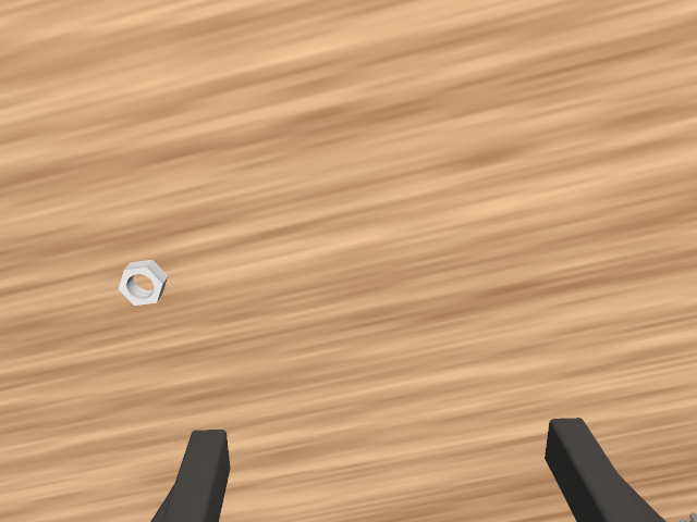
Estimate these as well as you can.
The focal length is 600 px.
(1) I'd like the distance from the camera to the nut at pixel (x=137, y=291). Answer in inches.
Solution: 5.9
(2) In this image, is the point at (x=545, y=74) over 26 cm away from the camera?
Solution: No
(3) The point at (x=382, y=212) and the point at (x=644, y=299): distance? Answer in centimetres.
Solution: 7.1
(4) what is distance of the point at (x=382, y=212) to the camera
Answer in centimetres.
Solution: 14.5
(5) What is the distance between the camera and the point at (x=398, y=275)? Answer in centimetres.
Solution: 15.1
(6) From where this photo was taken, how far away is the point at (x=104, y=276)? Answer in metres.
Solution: 0.151
